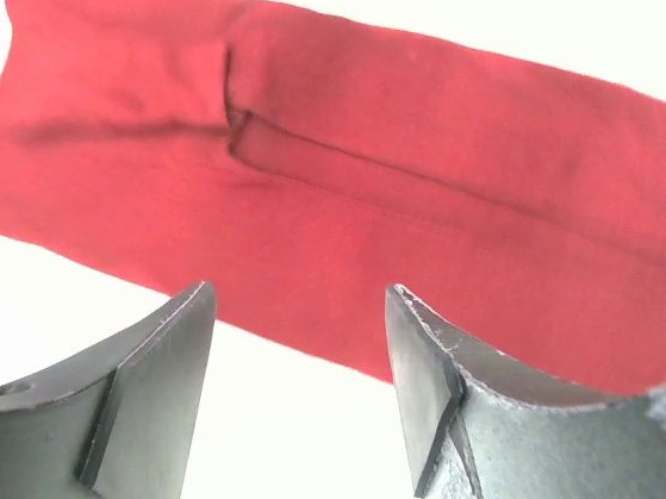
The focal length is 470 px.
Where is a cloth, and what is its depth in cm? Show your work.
Location: (305, 160)
Edge pixels: (298, 348), (380, 29)
Span in the image = sqrt((380 - 298)^2 + (348 - 29)^2) = 329 px
Physical span: about 24.3 cm
Depth = focal length * physical span / span in the image = 470 * 24.3 / 329 = 34.7 cm
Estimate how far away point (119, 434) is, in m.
0.08
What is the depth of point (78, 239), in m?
0.37
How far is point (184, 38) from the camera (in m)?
0.38
